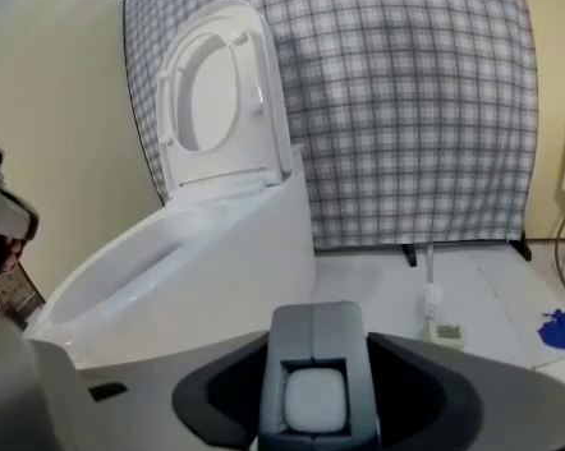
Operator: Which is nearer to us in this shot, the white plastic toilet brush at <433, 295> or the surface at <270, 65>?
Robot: The surface at <270, 65> is nearer the lens.
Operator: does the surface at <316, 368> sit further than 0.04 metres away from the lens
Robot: Yes.
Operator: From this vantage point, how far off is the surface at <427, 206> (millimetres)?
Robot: 589 millimetres.
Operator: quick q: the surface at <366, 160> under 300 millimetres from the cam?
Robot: No.
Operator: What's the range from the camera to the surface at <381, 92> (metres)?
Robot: Depth: 0.484 metres.
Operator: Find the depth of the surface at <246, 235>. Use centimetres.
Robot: Approximately 32.7 centimetres.
